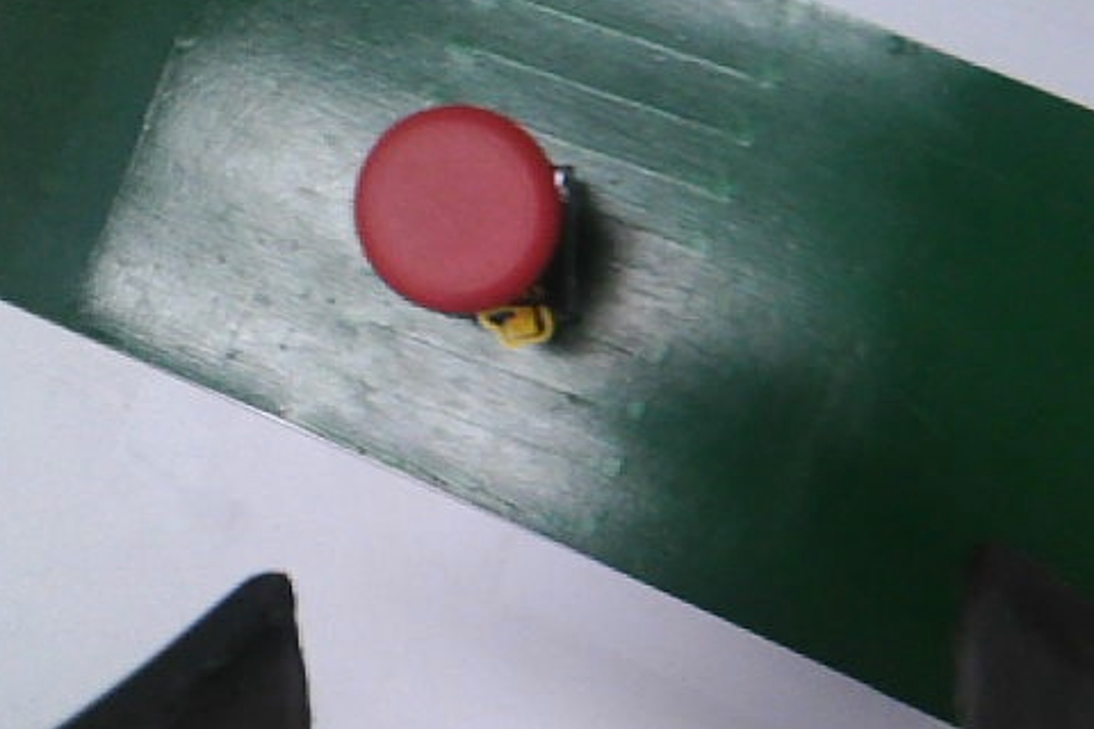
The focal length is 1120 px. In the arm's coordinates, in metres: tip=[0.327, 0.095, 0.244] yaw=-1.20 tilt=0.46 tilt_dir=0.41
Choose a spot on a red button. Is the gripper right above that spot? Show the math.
Red button: pixel (456, 206)
Spot straight below the gripper: (655, 537)
Gap right in the image ≈ -0.033 m
Gap up in the image ≈ 0.063 m
Image right, in the arm's axes = (cos(yaw), sin(yaw)) = (cos(-1.20), sin(-1.20)) = (0.362, -0.932)
Image up, in the arm's axes = (-sin(yaw), cos(yaw)) = (0.932, 0.362)
Move = gap right × image right + gap up × image up = -0.033 × (0.362, -0.932) + 0.063 × (0.932, 0.362) = (0.047, 0.054) m
Goal = tip + move = (0.327, 0.095) + (0.047, 0.054) = (0.374, 0.149) m
Distance to move = √(0.047² + 0.054²) = 0.072 m
Lined up (within 0.02 m)? 0.072 ≥ 0.02, so no
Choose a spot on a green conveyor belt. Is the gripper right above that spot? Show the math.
Green conveyor belt: pixel (917, 310)
Spot straight below the gripper: (655, 537)
Gap right in the image ≈ 0.063 m
Gap up in the image ≈ 0.053 m
Image right, in the arm's axes = (cos(yaw), sin(yaw)) = (cos(-1.20), sin(-1.20)) = (0.362, -0.932)
Image up, in the arm's axes = (-sin(yaw), cos(yaw)) = (0.932, 0.362)
Move = gap right × image right + gap up × image up = 0.063 × (0.362, -0.932) + 0.053 × (0.932, 0.362) = (0.072, -0.040) m
Goal = tip + move = (0.327, 0.095) + (0.072, -0.040) = (0.399, 0.055) m
Distance to move = √(0.072² + (-0.040)²) = 0.082 m
Lined up (within 0.02 m)? 0.082 ≥ 0.02, so no
